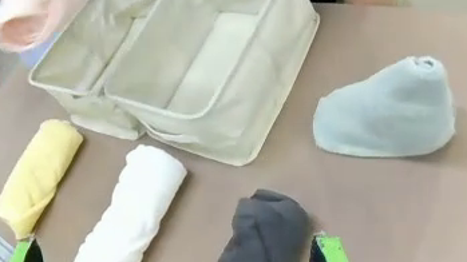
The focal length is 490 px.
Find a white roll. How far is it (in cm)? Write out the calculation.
Location: (111, 250)
Edge pixels: (105, 209), (155, 233)
Size in pixels = √((155 − 105)² + (233 − 209)²) = 55 px
Real size ≈ 7.8 cm
Distance = focal length × real size ÷ size in pixels = 490 × 7.8 ÷ 55 = 69.5 cm
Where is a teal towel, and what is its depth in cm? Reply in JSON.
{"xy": [398, 112], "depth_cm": 46.1}
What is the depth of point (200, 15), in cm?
85.0
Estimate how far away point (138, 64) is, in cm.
77.5
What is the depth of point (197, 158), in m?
0.740
